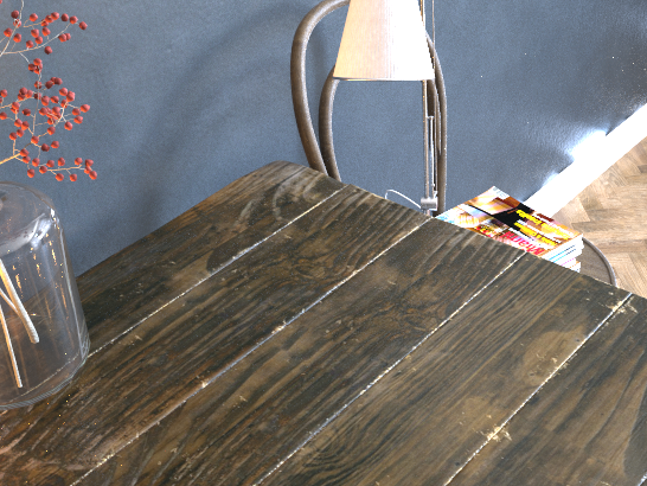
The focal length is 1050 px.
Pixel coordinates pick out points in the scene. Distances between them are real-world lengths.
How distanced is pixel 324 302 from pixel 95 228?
0.46 m

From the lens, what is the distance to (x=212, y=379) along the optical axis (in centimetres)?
129

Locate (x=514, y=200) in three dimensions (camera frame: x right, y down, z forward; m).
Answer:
(0.35, -0.08, 1.93)

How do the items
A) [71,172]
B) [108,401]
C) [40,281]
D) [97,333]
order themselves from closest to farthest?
[40,281], [108,401], [97,333], [71,172]

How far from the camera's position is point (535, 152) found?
272 cm

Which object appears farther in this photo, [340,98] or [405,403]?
[340,98]

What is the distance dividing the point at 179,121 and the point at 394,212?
0.41m

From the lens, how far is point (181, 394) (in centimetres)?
127

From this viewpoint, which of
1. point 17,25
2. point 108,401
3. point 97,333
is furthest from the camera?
point 97,333

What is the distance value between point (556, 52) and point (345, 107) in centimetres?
83

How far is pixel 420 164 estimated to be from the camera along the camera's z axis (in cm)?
232

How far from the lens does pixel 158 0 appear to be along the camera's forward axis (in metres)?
1.60

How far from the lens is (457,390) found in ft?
4.06

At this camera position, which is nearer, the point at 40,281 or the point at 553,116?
the point at 40,281

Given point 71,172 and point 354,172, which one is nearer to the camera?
point 71,172

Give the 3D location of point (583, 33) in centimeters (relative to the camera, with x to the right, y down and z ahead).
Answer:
(68, -55, 271)

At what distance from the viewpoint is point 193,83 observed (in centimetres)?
172

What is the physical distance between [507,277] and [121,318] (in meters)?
0.52

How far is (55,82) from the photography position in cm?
112

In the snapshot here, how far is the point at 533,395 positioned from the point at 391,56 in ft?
1.39

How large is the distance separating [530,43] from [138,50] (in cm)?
121

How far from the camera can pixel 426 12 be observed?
2.14 metres

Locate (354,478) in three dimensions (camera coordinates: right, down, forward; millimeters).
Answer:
(34, 251, 1137)
